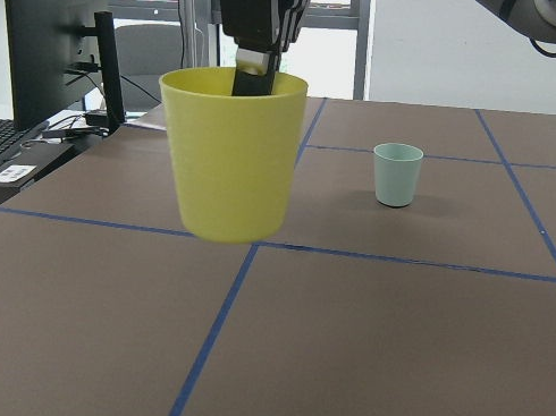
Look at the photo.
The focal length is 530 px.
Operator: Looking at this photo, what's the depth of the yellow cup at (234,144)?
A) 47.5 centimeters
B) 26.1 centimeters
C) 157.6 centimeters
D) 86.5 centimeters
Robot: B) 26.1 centimeters
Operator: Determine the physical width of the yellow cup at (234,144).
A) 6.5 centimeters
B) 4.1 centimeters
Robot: A) 6.5 centimeters
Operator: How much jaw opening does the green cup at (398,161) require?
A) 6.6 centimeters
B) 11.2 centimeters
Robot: A) 6.6 centimeters
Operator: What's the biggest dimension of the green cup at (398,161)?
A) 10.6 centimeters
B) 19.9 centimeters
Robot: A) 10.6 centimeters
